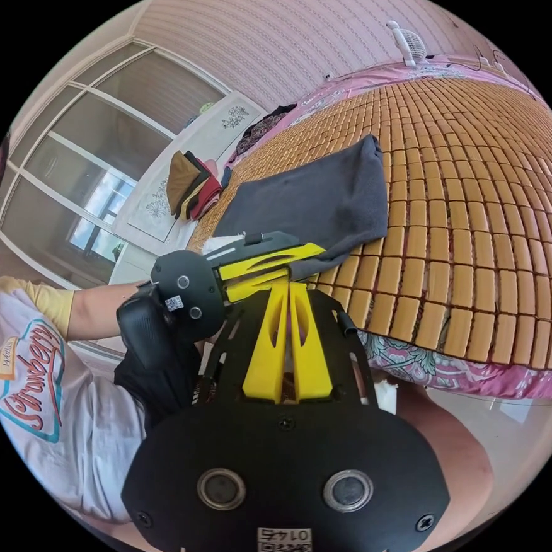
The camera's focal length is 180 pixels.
Q: From the camera, how far is the point at (158,201)?
A: 47.3 inches.
Q: How far away from the viewer does the point at (432,319) sit?
A: 4.7 inches.
Q: What's the length of the vector from the point at (172,149) to the point at (365,178)?
A: 70.0 inches.
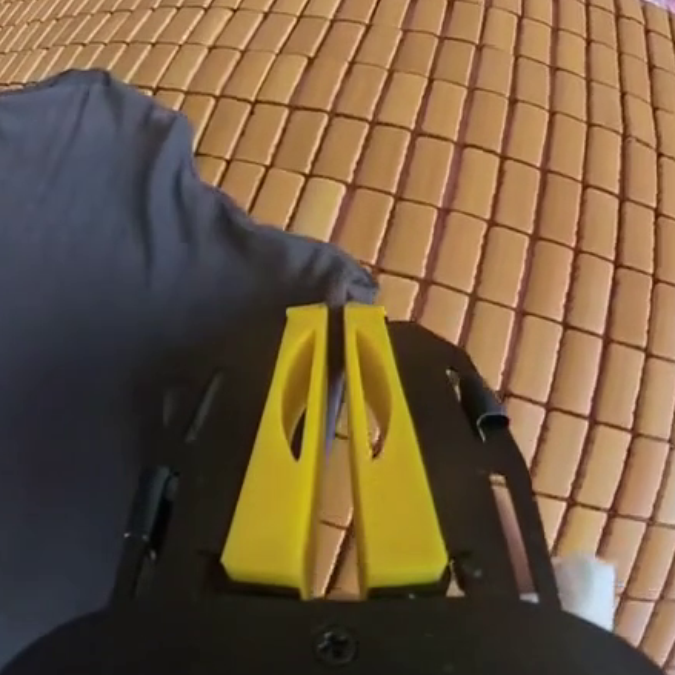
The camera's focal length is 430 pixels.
Q: From the camera, how far is the point at (71,262)?
A: 9.3 inches.
Q: How far away from the viewer does the point at (531,77) sit?
A: 8.9 inches.
Q: What's the length of the vector from the point at (531,77) to the point at (363,113)?
A: 4.5 inches.
